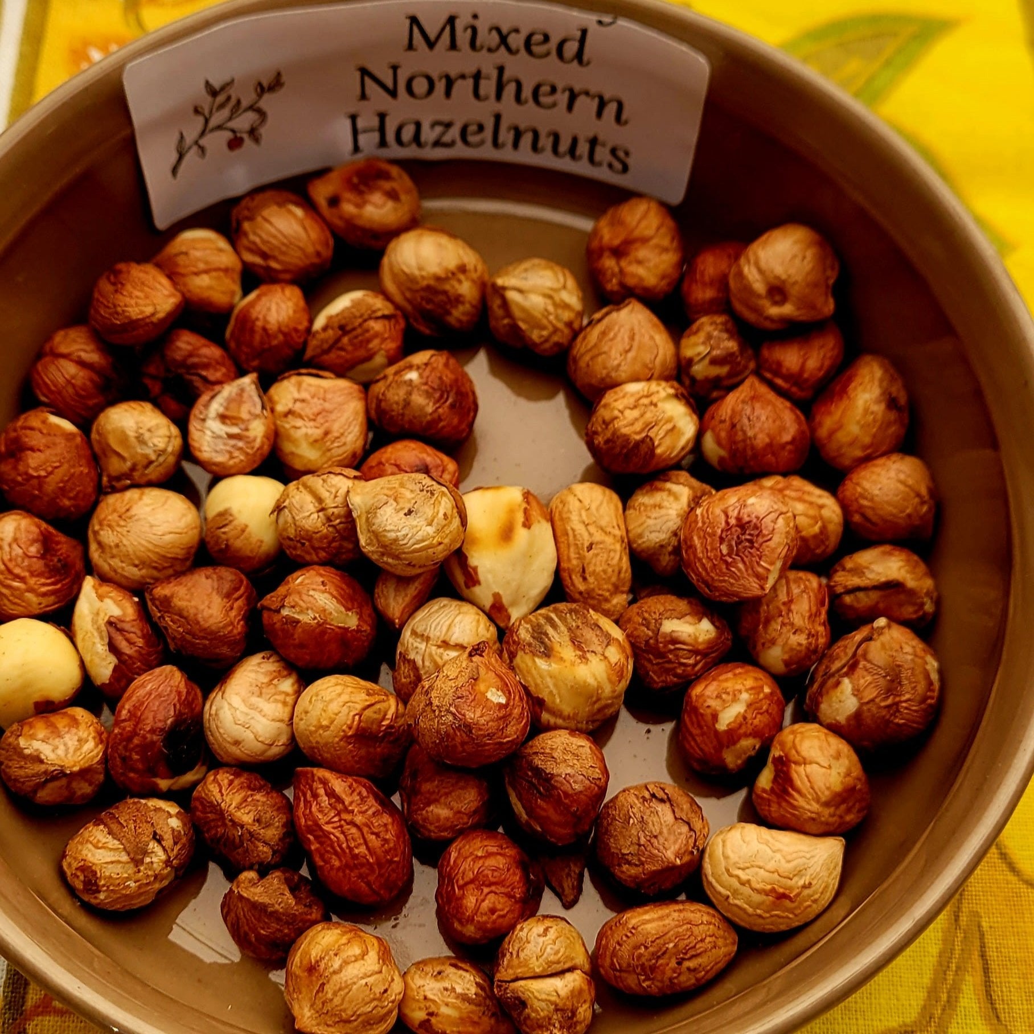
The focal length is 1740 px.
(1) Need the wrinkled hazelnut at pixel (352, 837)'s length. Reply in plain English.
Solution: It's about 2 centimetres long.
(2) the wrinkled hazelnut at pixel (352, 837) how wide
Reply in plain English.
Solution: It measures about 1 centimetre.
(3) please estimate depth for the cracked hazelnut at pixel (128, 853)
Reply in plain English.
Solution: It's about 20 centimetres away.
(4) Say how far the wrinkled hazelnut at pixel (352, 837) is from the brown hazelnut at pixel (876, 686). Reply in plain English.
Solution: ~6 centimetres
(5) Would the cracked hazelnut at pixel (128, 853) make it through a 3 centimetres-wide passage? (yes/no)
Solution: Yes.
